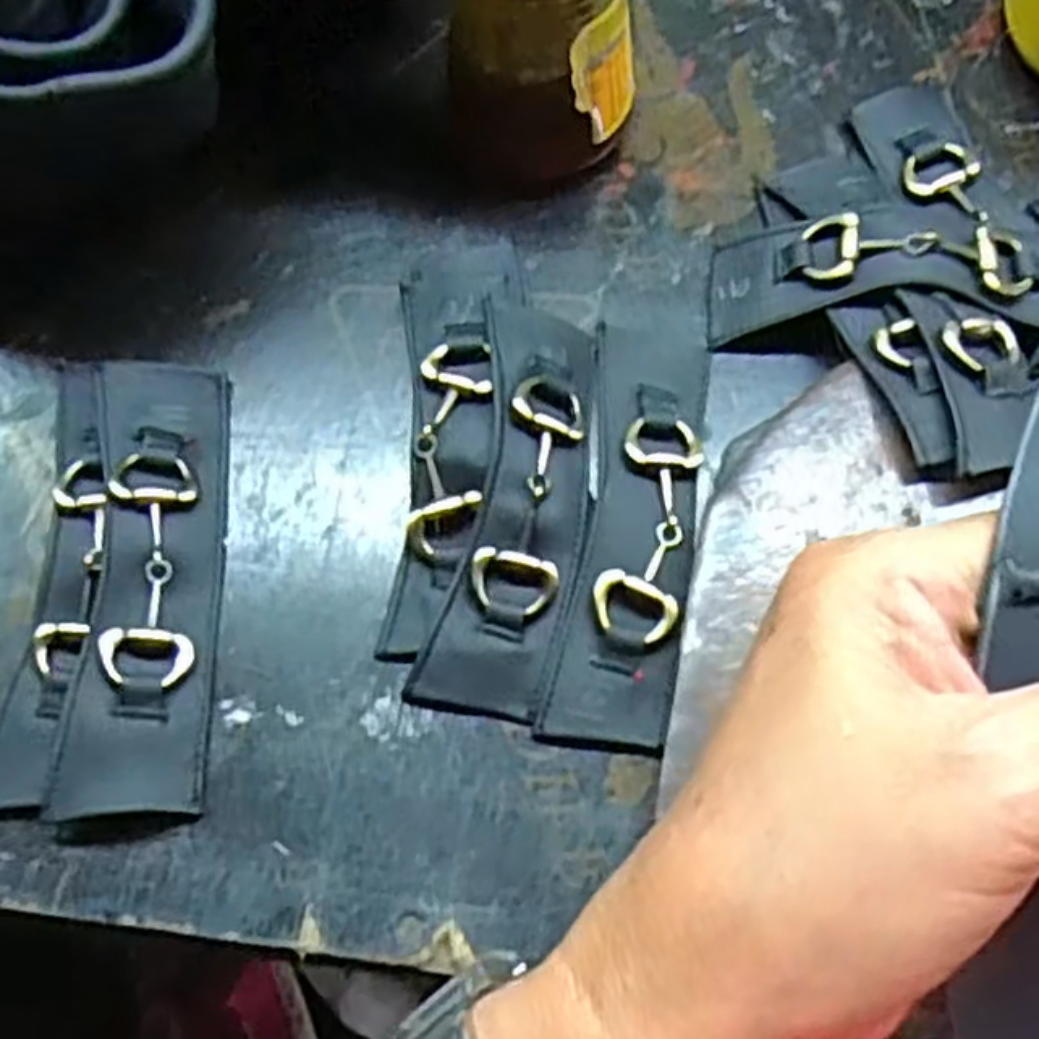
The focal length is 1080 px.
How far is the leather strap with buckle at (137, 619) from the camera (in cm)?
32.1
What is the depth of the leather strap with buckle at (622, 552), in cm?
33.0
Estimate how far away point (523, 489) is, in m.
0.314
